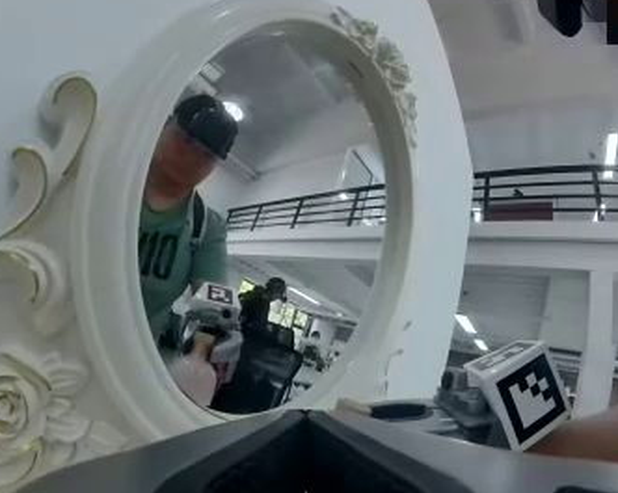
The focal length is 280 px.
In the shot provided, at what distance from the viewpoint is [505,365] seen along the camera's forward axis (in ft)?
0.552

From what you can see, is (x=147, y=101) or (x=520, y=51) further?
(x=520, y=51)

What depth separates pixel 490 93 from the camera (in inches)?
154.36

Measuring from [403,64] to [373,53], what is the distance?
0.077 metres

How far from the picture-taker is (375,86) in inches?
18.64

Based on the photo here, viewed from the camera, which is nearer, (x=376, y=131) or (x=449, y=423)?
(x=449, y=423)

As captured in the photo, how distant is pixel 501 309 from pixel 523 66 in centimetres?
395.6

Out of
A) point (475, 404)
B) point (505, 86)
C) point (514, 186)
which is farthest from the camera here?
point (505, 86)

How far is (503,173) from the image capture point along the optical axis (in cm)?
321.6

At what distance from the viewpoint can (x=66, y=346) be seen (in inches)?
5.97

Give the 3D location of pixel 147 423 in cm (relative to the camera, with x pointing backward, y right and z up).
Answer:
(-18.3, -13.1, -14.0)

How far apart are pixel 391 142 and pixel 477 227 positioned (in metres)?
2.911

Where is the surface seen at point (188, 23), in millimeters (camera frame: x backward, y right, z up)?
(-209, -107, 203)

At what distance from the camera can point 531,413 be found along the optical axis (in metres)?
0.150

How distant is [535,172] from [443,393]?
4.026 meters

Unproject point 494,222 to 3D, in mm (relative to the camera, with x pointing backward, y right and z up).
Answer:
(-2788, 2045, 300)

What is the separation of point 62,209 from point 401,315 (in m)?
0.513

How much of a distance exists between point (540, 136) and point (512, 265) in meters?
3.065

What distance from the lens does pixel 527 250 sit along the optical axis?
244.4 centimetres

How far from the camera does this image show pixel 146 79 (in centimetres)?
18.9

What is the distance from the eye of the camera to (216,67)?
0.828 ft

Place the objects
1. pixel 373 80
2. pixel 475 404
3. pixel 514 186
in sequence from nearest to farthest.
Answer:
pixel 475 404 → pixel 373 80 → pixel 514 186

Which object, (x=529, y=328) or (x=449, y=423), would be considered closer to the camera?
(x=449, y=423)
